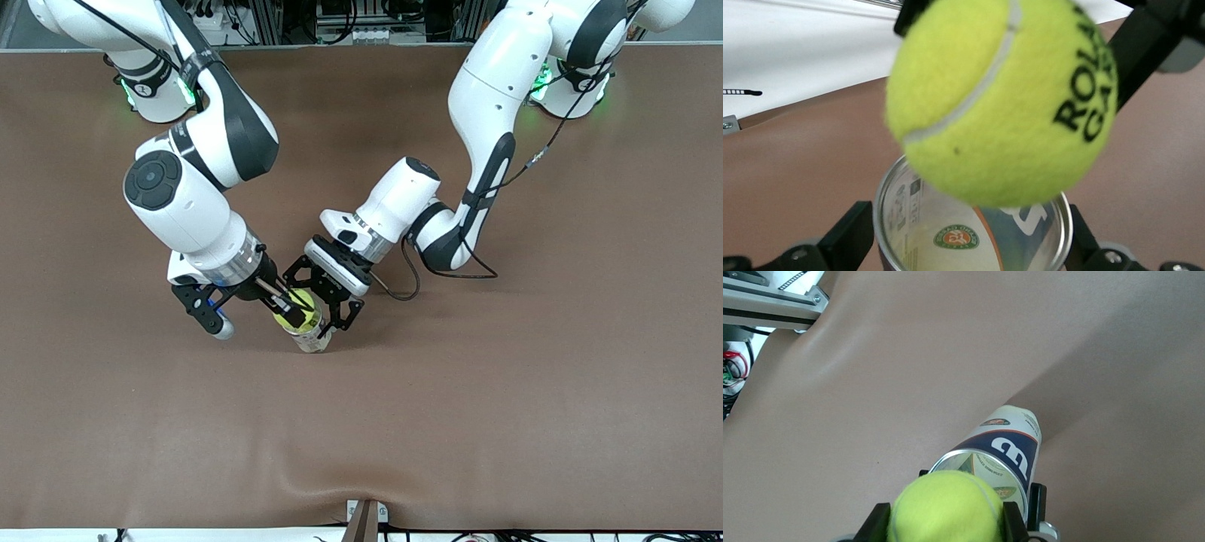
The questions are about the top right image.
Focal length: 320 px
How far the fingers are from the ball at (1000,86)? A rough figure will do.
11 centimetres.

